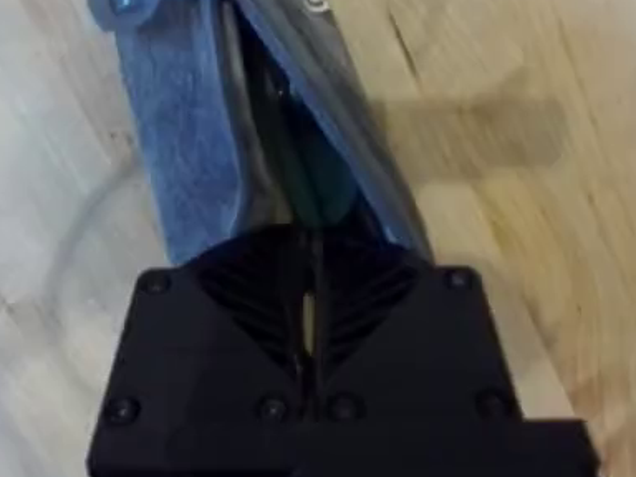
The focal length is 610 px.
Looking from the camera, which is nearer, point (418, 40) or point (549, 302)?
point (418, 40)

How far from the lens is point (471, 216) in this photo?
28.2 cm

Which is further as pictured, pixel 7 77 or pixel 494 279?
pixel 494 279

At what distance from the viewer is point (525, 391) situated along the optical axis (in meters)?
0.300

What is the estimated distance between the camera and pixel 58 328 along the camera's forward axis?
27.9 centimetres

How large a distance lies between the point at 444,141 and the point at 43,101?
179 mm

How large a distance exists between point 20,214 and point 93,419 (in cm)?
10.2

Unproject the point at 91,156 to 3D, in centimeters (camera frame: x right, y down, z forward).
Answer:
(-10.0, -3.6, 26.5)

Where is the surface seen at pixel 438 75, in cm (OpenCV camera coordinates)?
(5.3, -7.3, 26.9)

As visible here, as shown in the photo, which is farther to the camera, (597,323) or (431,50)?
(597,323)

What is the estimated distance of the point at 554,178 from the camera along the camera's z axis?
0.922 feet

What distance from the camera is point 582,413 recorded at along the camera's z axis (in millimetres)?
304

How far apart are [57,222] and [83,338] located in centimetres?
5.5

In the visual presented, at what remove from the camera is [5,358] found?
11.01 inches

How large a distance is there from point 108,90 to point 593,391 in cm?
26.9

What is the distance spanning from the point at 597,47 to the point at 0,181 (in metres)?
0.273

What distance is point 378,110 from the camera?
10.61 inches

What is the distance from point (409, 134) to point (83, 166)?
0.147m

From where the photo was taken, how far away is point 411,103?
0.886 ft

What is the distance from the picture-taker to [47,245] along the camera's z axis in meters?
0.271

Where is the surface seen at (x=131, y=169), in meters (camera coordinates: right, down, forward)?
(-0.083, -0.031, 0.268)
